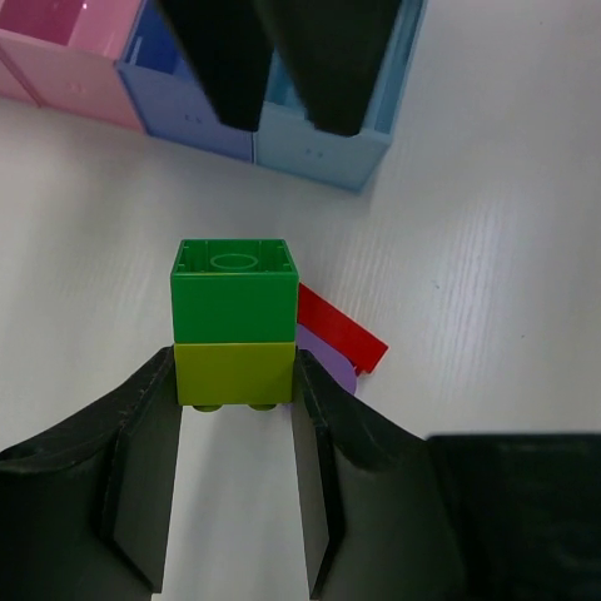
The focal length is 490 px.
**Looking at the picture, what's the actual width of the green brick located at column 233, row 287, in mm?**
31

**Estimate depth: the yellow brick located at column 217, row 374. Report lengths in mm.**
129

